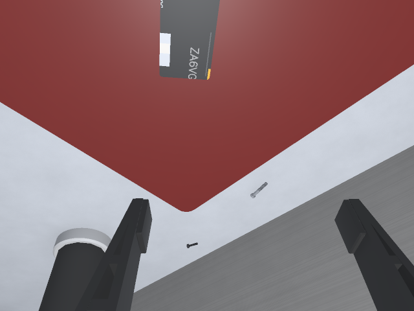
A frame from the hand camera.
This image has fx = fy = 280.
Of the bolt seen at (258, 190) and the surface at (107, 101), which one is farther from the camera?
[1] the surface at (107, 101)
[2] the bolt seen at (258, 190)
[2] the bolt seen at (258, 190)
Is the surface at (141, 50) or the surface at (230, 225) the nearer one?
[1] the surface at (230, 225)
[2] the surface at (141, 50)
[2] the surface at (141, 50)
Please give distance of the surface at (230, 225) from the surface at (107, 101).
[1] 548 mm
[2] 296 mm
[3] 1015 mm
[2] 296 mm
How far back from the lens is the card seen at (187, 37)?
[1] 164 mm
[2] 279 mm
[2] 279 mm
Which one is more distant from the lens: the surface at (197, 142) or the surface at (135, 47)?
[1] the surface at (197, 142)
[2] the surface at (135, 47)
[1] the surface at (197, 142)
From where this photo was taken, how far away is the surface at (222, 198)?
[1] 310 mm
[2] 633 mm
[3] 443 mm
[3] 443 mm
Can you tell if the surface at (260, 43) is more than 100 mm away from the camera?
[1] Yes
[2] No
[1] Yes
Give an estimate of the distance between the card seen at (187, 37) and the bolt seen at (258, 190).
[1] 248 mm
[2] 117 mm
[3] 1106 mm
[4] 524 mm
[1] 248 mm
